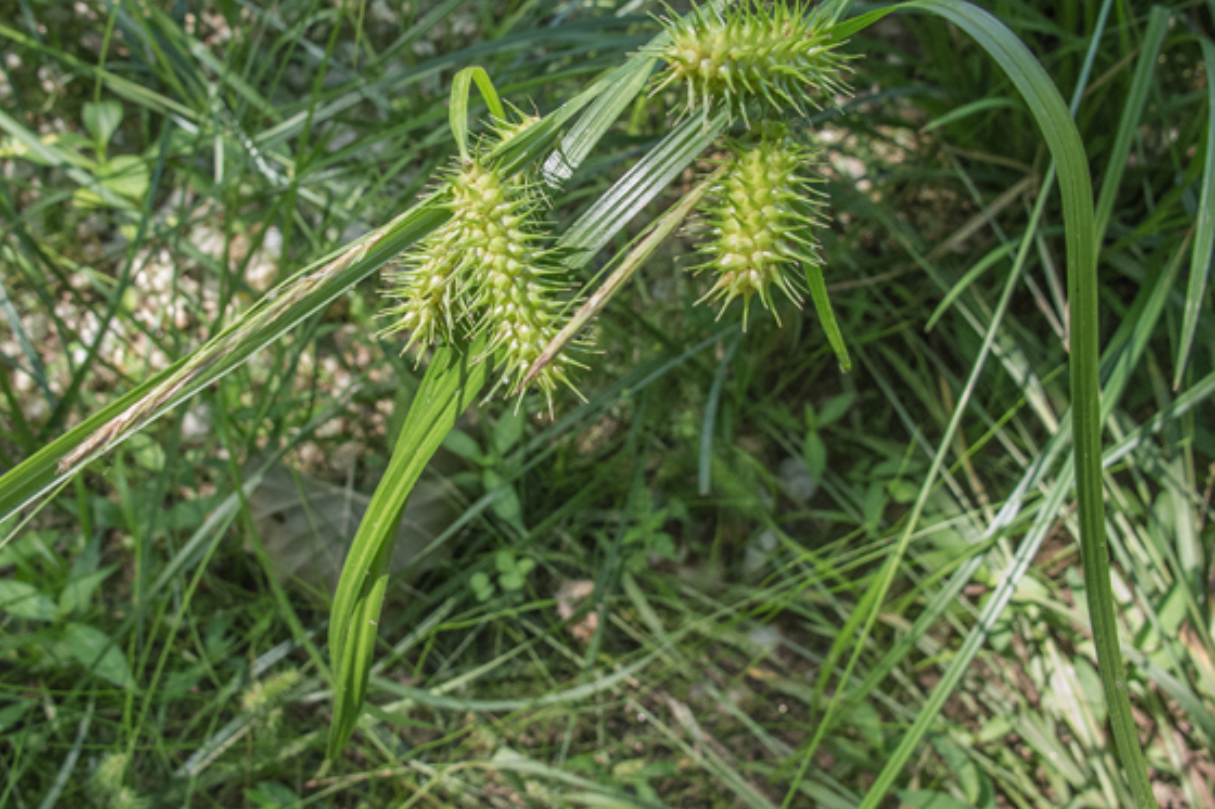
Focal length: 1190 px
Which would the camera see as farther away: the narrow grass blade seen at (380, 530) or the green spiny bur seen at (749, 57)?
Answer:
the narrow grass blade
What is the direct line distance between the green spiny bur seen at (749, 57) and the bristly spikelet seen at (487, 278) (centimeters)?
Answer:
approx. 4.8 centimetres
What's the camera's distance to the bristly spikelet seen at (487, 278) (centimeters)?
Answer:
approx. 17.0 centimetres
